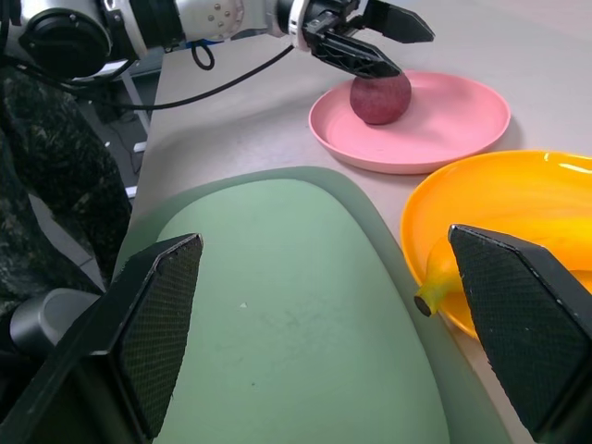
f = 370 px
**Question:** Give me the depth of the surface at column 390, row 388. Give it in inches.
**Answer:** 8 inches, roughly.

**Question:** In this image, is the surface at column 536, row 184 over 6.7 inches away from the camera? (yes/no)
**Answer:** Yes

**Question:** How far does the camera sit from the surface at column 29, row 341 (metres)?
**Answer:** It's roughly 0.36 metres from the lens.

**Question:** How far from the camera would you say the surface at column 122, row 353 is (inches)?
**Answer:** It's about 2 inches away.

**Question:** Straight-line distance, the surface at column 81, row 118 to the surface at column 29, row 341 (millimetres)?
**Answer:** Around 505 millimetres, point to point.

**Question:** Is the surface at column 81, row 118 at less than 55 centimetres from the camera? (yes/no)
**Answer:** No

